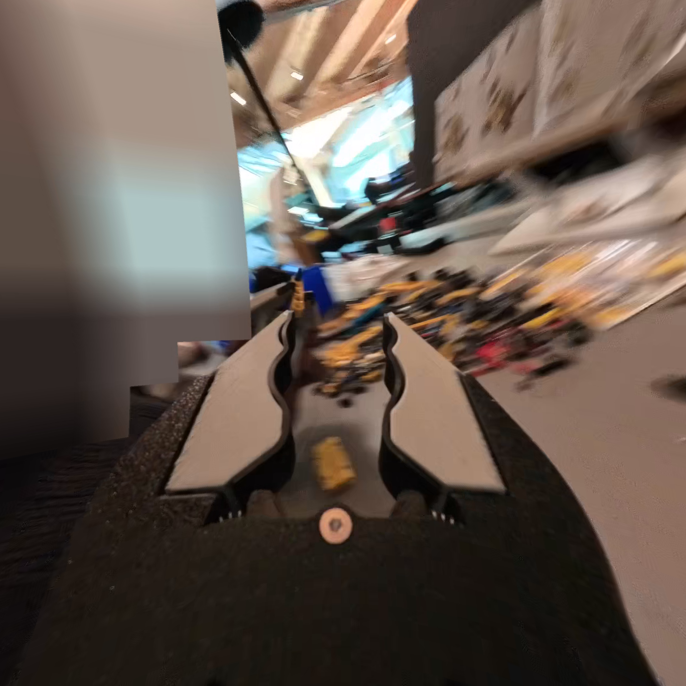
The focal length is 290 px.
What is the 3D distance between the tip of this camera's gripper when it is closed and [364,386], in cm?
20.0

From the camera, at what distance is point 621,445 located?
0.168 m

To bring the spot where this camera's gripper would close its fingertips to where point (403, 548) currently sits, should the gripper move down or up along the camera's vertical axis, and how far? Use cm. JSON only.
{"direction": "down", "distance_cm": 4.9}

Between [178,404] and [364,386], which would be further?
[364,386]

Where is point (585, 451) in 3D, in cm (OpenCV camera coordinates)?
(14.7, 6.6, 17.5)

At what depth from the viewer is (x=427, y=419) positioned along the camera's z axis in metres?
0.078

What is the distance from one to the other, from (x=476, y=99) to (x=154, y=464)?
56.6 cm

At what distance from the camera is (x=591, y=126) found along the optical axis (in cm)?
30.1

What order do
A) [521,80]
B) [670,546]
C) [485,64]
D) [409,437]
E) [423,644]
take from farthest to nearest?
[485,64]
[521,80]
[670,546]
[409,437]
[423,644]

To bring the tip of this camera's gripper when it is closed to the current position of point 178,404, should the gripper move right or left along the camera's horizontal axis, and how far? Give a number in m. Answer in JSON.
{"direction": "left", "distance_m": 0.047}

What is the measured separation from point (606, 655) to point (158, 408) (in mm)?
302

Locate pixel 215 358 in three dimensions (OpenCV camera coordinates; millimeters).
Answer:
(-261, 32, 591)

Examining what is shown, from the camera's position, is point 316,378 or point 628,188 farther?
point 628,188

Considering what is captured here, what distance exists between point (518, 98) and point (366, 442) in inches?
17.92

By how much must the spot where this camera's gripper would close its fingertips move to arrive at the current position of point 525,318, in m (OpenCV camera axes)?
(0.189, -0.011, 0.147)

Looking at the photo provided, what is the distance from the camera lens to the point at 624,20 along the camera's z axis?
0.847ft

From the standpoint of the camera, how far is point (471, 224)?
71.2cm

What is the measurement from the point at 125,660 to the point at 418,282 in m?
0.555

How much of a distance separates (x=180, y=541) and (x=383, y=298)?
0.520m

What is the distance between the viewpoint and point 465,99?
0.433 m

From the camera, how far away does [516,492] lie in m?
0.061

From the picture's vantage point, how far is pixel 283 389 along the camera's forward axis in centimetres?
10.7

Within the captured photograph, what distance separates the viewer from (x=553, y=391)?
0.718ft

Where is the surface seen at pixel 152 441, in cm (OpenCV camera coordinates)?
(-4.8, 2.5, 7.2)

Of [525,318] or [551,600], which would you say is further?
[525,318]

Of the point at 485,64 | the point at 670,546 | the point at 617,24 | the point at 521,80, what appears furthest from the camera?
the point at 485,64

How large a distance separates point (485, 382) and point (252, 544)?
256mm
